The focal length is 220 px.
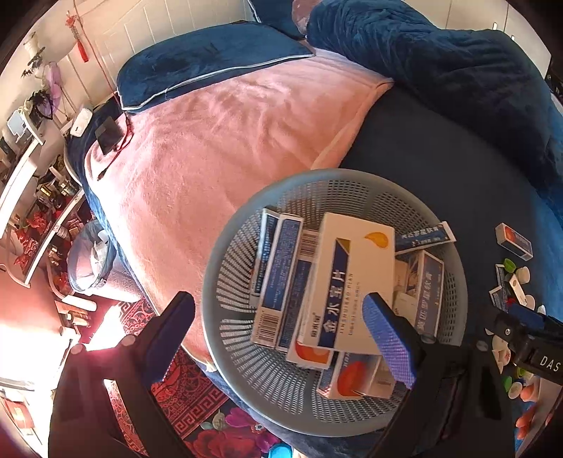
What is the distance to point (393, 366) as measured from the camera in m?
0.068

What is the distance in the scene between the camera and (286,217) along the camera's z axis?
21.0cm

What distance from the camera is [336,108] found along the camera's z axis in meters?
0.402

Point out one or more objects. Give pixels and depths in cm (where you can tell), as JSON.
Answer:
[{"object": "grey mesh basket", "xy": [327, 175]}, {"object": "red patterned carpet", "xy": [190, 398], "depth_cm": 54.8}, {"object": "pink blanket", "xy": [218, 148], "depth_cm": 34.5}, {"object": "large white box", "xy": [355, 278], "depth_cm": 14.7}, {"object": "blue pillow", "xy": [211, 67], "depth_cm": 46.7}, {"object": "rumpled blue duvet", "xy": [457, 70]}]

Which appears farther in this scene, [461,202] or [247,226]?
[461,202]

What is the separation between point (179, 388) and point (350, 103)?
100.6 centimetres

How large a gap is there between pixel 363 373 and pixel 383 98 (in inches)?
23.51

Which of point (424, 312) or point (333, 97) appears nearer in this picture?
point (424, 312)

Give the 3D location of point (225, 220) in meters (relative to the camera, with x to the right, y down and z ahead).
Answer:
(-0.076, -0.020, 0.290)

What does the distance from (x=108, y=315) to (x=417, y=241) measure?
3.518 ft

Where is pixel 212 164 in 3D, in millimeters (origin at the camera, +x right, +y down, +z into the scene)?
(-113, -115, 331)

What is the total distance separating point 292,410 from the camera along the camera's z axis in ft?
0.438

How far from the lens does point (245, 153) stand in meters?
0.337

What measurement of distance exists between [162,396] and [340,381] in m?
0.793

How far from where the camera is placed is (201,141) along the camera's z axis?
1.166 feet

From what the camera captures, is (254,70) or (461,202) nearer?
(461,202)

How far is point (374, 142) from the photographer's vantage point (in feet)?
1.171

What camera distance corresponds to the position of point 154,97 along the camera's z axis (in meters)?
0.398
